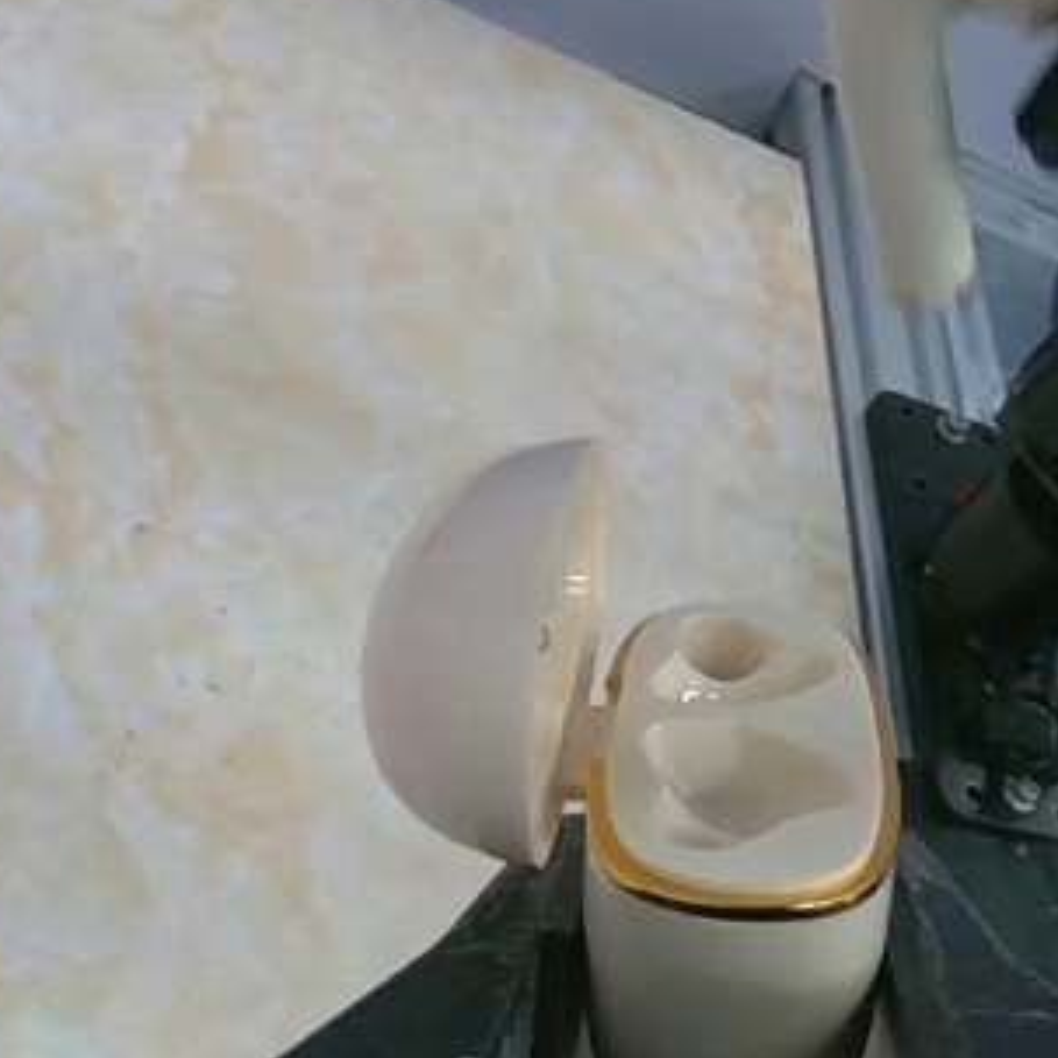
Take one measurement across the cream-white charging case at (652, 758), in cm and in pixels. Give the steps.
Physical size ≈ 5.2 cm
Edges: (460, 483), (858, 1053)
Size in the image = √((858 - 460)² + (1053 - 483)²) = 695 px
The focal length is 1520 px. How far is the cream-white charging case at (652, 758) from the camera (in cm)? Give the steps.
Depth = focal length × physical size / size in the image = 1520 × 5.2 / 695 = 11.4 cm
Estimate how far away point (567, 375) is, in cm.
54.3
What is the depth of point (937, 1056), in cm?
9.1
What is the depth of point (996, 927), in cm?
50.0
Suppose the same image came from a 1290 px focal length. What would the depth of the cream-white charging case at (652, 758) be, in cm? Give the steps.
Depth = focal length × physical size / size in the image = 1290 × 5.2 / 695 = 9.7 cm
